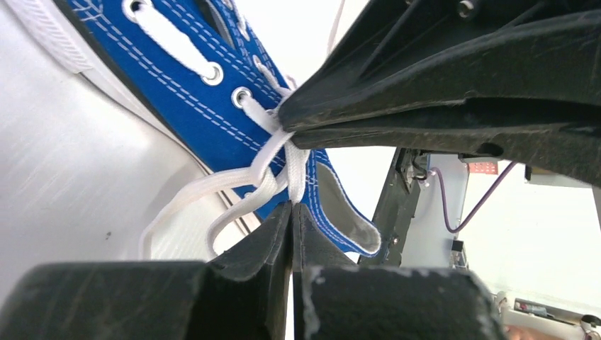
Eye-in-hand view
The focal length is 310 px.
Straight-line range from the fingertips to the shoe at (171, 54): 84 mm.
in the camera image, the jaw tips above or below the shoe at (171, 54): Below.
